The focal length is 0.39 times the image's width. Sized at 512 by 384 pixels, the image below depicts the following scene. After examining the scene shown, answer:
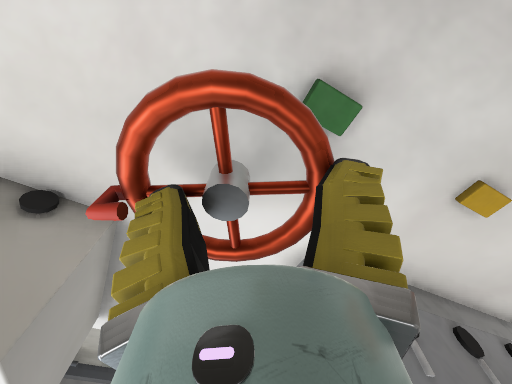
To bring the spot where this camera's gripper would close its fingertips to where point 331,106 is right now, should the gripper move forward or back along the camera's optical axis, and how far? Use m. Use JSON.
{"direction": "forward", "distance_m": 0.061}

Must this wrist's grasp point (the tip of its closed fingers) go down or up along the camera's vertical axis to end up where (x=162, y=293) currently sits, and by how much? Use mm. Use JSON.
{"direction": "down", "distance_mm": 17}

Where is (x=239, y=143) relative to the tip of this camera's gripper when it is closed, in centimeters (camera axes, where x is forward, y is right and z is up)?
(9.4, -1.7, 5.4)

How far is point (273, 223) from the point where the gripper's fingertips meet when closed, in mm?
159

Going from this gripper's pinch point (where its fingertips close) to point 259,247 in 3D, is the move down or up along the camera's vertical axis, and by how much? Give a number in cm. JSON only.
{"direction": "down", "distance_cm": 3.3}

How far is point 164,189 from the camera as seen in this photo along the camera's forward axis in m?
0.114

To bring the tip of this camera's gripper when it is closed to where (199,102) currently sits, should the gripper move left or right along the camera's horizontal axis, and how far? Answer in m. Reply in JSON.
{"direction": "left", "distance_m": 0.025}

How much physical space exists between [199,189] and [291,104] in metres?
0.068

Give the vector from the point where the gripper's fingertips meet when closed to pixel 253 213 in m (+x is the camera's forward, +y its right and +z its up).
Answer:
(0.144, -0.004, -0.020)

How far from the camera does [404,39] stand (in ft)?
0.540

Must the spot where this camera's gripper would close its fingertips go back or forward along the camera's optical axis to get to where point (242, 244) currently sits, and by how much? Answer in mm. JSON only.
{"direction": "forward", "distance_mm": 35}

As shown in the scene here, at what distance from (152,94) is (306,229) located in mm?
111

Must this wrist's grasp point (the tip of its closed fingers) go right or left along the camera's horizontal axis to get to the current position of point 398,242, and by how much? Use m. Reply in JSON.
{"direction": "right", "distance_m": 0.041}

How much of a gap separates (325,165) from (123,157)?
103mm

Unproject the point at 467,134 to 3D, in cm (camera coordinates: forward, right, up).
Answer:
(20.7, 20.5, 5.6)

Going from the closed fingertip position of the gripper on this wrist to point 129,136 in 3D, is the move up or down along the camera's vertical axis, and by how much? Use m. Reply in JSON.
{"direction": "up", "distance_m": 0.033}

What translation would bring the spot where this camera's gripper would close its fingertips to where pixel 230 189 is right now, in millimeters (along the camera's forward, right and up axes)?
(-7, -14, 7)

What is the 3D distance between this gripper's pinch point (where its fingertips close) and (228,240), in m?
0.054

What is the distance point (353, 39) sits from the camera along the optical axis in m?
0.164

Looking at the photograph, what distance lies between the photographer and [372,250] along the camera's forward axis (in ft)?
0.204
